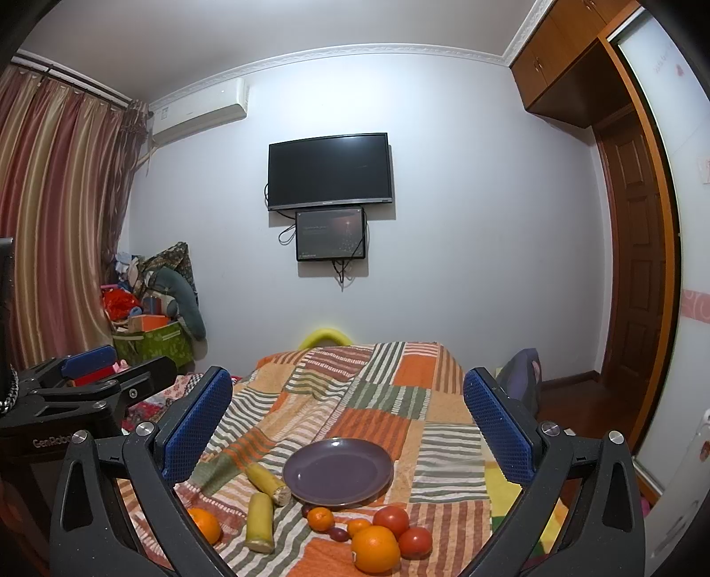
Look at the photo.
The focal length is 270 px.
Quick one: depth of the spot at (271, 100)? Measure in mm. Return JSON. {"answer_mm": 1498}
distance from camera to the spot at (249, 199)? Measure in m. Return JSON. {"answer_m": 1.593}
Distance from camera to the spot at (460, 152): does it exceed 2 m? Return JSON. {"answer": false}
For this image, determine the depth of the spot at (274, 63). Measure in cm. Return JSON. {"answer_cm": 144.6}
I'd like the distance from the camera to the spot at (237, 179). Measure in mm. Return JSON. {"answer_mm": 1585}
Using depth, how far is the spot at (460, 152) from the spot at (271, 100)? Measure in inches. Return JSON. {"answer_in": 51.6}
